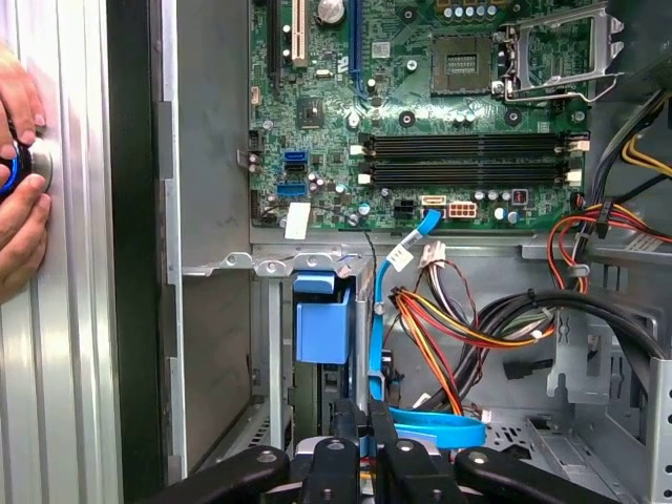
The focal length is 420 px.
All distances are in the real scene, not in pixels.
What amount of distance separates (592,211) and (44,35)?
460 millimetres

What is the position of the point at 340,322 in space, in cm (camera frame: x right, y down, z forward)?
(0.2, 2.8, 17.9)

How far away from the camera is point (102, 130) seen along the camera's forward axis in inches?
14.11

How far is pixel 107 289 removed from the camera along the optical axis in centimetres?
36.9

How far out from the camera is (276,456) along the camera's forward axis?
10.7 centimetres

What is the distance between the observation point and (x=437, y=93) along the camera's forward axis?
0.983ft

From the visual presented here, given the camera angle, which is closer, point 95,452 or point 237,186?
point 237,186

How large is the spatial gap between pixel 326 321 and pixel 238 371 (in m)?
0.154

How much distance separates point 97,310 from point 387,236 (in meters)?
0.268

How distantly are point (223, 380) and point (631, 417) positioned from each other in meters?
0.296

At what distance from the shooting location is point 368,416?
148 millimetres

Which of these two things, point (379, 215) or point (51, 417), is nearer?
point (379, 215)

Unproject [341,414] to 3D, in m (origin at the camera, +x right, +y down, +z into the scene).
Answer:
(0.002, 0.056, 0.147)

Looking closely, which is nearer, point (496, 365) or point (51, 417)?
point (496, 365)

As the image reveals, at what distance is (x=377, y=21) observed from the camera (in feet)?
0.996

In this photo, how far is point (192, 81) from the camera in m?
0.239

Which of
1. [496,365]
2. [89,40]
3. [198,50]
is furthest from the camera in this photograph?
[89,40]

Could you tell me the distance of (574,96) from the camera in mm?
276

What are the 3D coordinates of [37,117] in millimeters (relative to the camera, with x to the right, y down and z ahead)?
(-257, -121, 353)

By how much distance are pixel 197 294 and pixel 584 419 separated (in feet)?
0.915

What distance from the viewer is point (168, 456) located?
0.595 feet

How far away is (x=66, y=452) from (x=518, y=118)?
48.4cm

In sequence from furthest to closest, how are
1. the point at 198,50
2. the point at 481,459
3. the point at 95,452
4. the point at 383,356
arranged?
1. the point at 95,452
2. the point at 383,356
3. the point at 198,50
4. the point at 481,459
